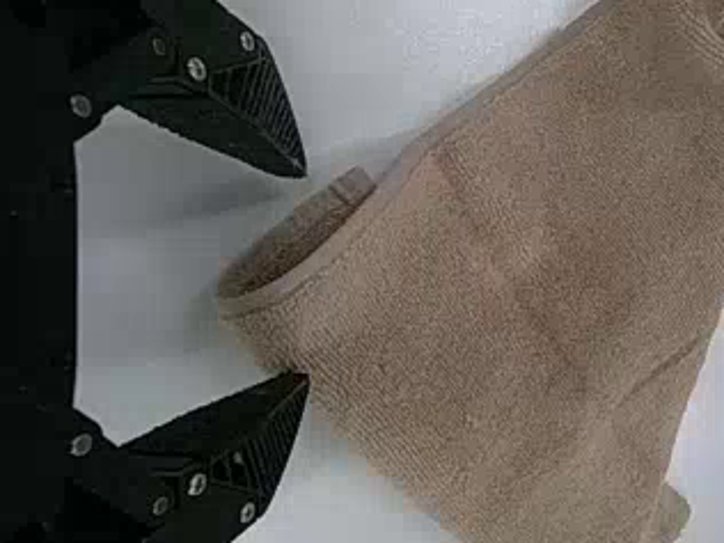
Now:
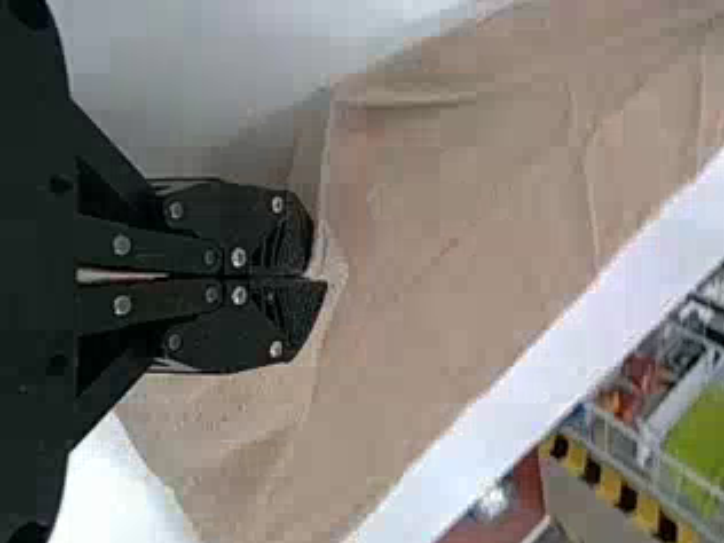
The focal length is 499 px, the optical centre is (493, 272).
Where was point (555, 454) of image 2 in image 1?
out of view
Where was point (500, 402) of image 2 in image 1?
out of view
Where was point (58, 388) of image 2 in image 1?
on the gripper
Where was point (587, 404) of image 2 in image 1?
out of view
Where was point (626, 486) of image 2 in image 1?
out of view
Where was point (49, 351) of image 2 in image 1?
on the gripper
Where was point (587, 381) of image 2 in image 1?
out of view
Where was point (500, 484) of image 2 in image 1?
out of view
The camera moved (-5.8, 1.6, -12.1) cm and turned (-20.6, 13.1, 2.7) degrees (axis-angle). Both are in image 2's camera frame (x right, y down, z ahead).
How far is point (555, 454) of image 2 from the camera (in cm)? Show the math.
Match in image 1: out of view, so can't triangulate
Depth by eye ≈ 238.4 cm
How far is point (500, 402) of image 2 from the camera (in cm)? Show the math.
Match in image 1: out of view, so can't triangulate
Depth by eye ≈ 49.0 cm
